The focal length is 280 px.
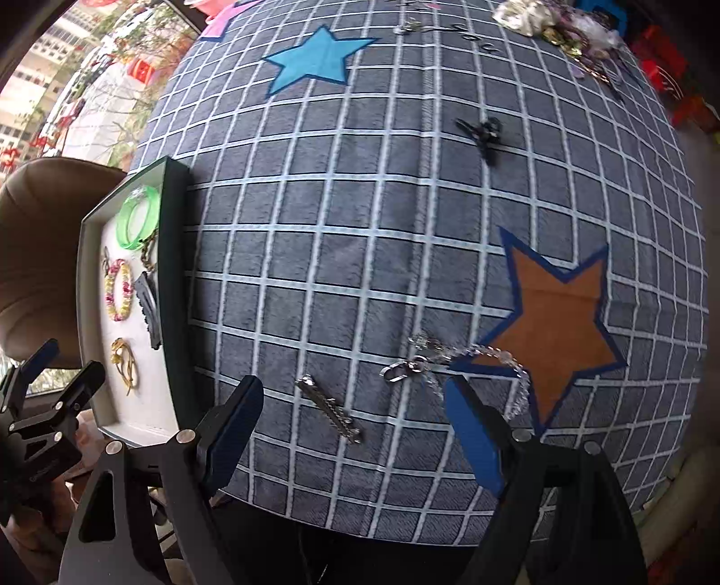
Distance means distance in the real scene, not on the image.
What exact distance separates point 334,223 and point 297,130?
0.326ft

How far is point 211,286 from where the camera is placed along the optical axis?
21.7cm

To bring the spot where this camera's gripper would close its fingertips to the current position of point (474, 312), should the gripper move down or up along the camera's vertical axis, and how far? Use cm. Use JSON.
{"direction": "up", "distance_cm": 3.4}

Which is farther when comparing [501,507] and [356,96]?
[356,96]

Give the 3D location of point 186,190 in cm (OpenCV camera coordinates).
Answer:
(-16.8, -11.9, 22.6)

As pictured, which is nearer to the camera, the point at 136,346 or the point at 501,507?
the point at 501,507

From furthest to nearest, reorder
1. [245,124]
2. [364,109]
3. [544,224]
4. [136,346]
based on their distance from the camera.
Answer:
[136,346], [245,124], [364,109], [544,224]

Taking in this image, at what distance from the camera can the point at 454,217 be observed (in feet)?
0.578

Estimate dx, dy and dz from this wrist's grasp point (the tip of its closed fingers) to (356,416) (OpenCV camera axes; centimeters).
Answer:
(0.2, 4.2, 6.2)

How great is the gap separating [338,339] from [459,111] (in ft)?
0.678

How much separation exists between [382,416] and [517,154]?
22.6cm

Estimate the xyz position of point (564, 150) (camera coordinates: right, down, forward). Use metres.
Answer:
(0.179, -0.132, 0.153)

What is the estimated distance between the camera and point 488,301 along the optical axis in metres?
0.172

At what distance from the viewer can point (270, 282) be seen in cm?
20.4

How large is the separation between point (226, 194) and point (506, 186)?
9.11 inches

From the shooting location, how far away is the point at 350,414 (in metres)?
0.192

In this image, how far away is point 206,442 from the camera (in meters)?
0.067

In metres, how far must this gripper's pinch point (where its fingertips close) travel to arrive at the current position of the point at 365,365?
0.060

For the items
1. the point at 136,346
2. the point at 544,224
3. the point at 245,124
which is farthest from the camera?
the point at 136,346

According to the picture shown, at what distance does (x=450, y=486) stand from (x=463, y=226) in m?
0.197

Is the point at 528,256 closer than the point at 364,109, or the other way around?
the point at 528,256

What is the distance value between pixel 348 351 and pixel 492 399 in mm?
110

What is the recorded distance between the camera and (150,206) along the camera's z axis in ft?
0.708

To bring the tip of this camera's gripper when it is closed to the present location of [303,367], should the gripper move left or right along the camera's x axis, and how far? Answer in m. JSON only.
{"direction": "left", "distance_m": 0.038}

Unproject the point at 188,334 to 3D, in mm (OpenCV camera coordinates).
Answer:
(-150, 24, 221)

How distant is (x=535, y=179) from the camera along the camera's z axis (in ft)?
0.530

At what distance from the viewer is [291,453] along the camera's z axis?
0.663 feet
